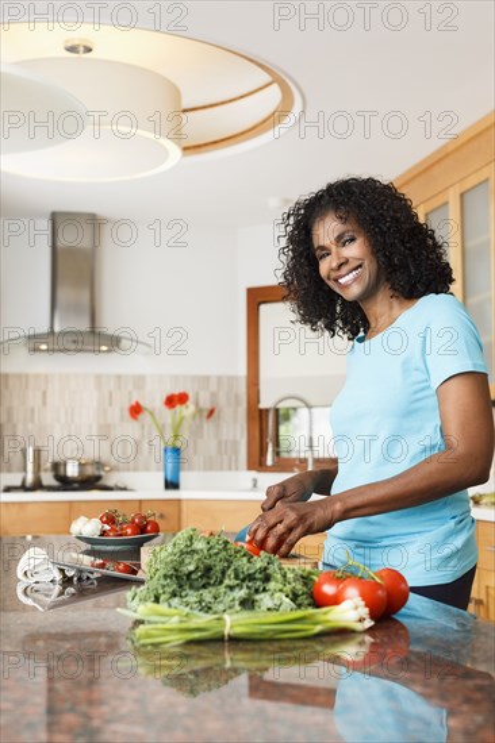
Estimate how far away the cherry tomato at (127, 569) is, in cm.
166.0
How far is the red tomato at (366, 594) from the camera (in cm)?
115.7
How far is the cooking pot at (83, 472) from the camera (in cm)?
496.9
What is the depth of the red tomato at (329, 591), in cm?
115.9
